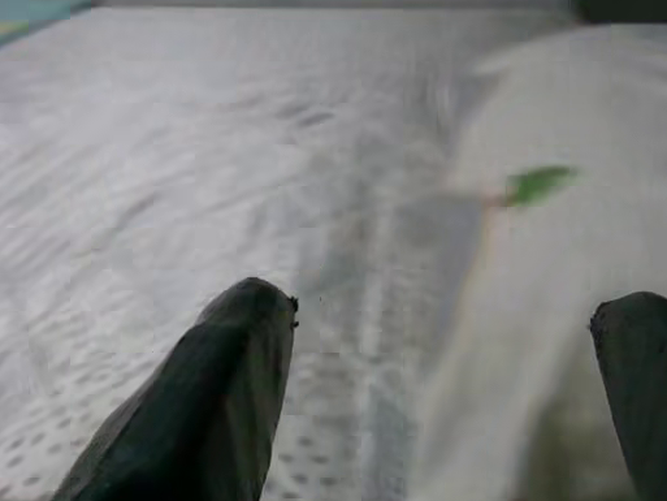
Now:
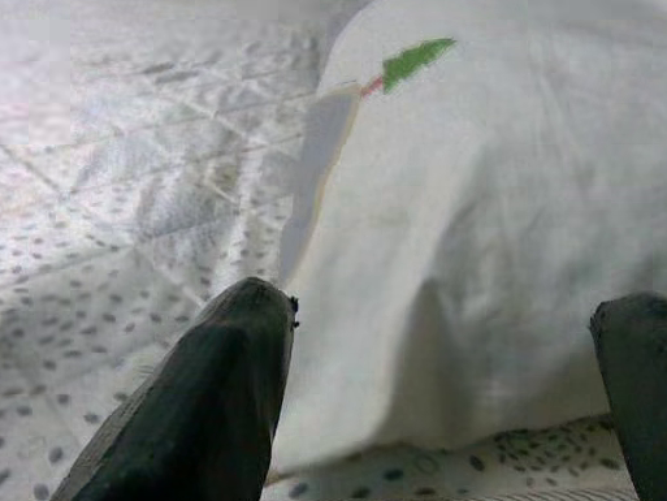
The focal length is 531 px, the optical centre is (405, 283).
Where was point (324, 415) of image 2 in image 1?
[464, 488]
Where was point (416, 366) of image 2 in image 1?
[536, 459]
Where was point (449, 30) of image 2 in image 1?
[570, 153]
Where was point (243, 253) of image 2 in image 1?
[383, 312]
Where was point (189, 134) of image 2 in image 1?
[330, 187]
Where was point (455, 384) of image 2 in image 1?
[566, 473]
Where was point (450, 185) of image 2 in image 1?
[568, 317]
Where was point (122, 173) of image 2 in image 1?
[282, 229]
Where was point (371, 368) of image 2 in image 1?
[501, 458]
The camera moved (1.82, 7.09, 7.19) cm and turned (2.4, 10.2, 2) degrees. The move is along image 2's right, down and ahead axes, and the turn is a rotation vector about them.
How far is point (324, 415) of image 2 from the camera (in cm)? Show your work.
Match in image 1: (464, 488)
Lens distortion: small
With the camera's turn undone = (464, 488) rotated by (-2.4, -10.2, -2) degrees = (377, 512)
Parallax in y = 512 - 415 = 97 px
Pixels from centre = 512 - 283 = 229 px
Depth = (focal length × move down - pixels from centre × move ahead) / parallax = (531 × 7.09 - 229 × 7.19) / 97 = (3764.79 - 1646.51) / 97 = 2118.28 / 97 = 21.8 cm
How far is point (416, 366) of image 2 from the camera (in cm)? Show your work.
Match in image 1: (536, 459)
Lens distortion: small
With the camera's turn undone = (536, 459) rotated by (-2.4, -10.2, -2) degrees = (446, 476)
Parallax in y = 476 - 366 = 110 px
Pixels from centre = 476 - 283 = 193 px
Depth = (focal length × move down - pixels from centre × move ahead) / parallax = (531 × 7.09 - 193 × 7.19) / 110 = (3764.79 - 1387.67) / 110 = 2377.12 / 110 = 21.6 cm
